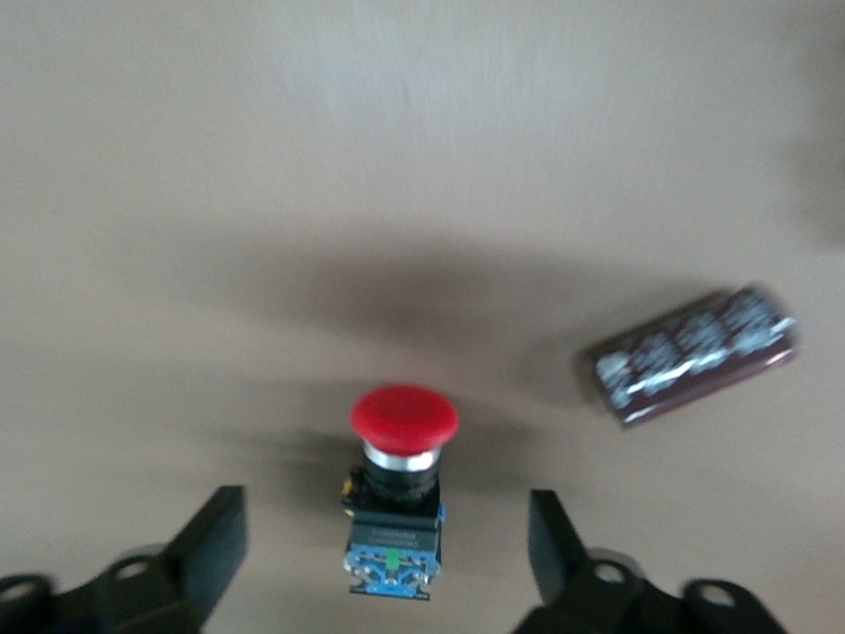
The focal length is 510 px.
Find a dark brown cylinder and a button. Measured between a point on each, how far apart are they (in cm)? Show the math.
Dark brown cylinder: at (693, 354), depth ~ 16.8 cm
Button: at (399, 490), depth ~ 18.4 cm
Offset across the image ~ 11.0 cm
Depth offset = 18.4 - 16.8 = 1.6 cm
Total distance = sqrt(offset across the image**2 + depth offset**2) = sqrt(11.0**2 + 1.6**2) = 11.1 cm
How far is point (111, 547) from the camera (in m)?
0.23
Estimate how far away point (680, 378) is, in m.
0.17
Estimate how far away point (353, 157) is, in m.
0.18
